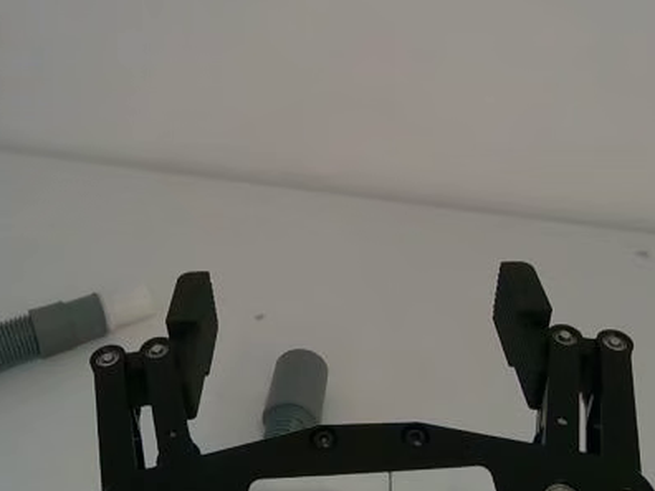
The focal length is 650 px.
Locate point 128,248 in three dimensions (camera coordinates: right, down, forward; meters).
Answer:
(-0.135, 0.002, 0.443)

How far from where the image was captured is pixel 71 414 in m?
0.33

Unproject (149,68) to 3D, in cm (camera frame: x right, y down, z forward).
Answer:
(-13.2, -13.2, 47.9)

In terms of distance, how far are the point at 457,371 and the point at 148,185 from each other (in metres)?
0.28

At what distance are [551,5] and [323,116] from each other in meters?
0.17

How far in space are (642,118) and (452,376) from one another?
0.706 feet

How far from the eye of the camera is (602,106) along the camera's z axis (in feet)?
1.36

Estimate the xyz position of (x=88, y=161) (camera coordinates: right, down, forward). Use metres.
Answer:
(-0.200, -0.071, 0.541)

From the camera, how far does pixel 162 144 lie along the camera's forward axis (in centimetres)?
51.7

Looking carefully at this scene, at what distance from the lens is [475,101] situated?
1.421 feet

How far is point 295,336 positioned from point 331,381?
4.0 cm

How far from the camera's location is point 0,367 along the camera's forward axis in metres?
0.35

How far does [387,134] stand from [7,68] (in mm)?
304

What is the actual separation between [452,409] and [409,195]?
0.658 ft

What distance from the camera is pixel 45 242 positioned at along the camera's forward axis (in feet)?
1.48

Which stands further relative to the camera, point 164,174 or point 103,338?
point 164,174

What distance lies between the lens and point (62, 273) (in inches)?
16.65

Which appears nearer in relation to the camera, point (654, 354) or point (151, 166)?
point (654, 354)

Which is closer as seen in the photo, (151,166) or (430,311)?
(430,311)

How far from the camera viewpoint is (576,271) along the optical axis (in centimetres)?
41.9

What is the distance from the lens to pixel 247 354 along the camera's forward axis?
0.36m
